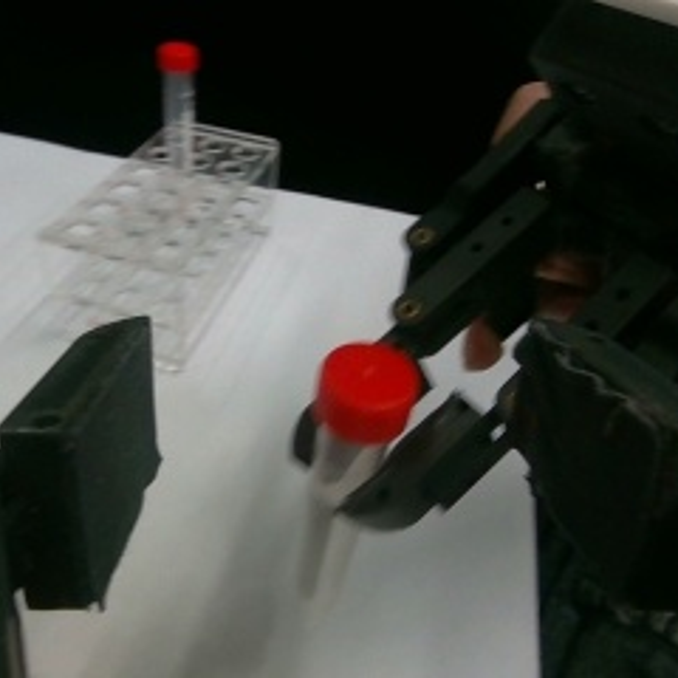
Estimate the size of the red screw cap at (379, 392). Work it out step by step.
True span ≈ 2.1 cm
Endpoints: (317, 392), (419, 392)
Apparent span = 419 - 317 = 102 px
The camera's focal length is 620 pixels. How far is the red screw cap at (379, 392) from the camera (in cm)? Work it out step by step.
Depth = focal length * true span / apparent span = 620 * 2.1 / 102 = 12.8 cm
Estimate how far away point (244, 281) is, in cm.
41.4
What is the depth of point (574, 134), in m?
0.16
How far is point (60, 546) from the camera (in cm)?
7.6
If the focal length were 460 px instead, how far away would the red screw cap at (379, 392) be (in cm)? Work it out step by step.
Depth = focal length * true span / apparent span = 460 * 2.1 / 102 = 9.5 cm
